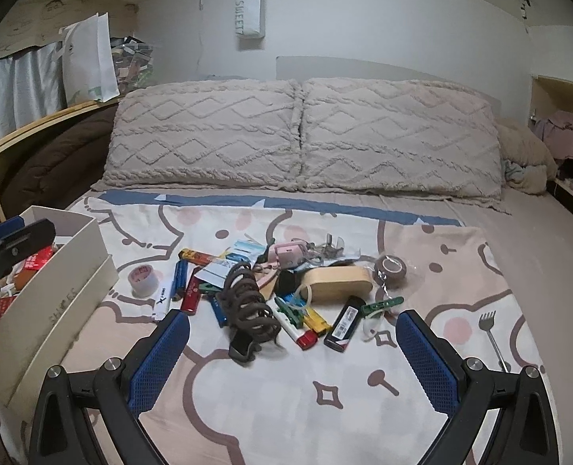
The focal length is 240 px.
What is the distance between the camera and the spot at x=237, y=200? approximately 51 cm
The cartoon-print sheet seen at x=292, y=405 — depth? approximately 18 cm
What's the depth of the black lighter seen at x=345, y=323 in this frame? approximately 26 cm
how far the spot at x=153, y=341 from the cartoon-print sheet seen at x=292, y=405 approximately 16 cm
Does the camera see the spot at x=148, y=375 at a greater distance than the small metal fork seen at x=490, y=325? (yes/no) no
Relative to the camera, is the beige tape roll seen at x=337, y=284 nearer than the spot at x=153, y=341? (yes/no) no
how far is it the small metal fork seen at x=490, y=325 to the beige tape roll seen at x=337, y=284 approximately 22 cm
From the black lighter seen at x=345, y=323, how far is the spot at x=172, y=88? approximately 83 cm
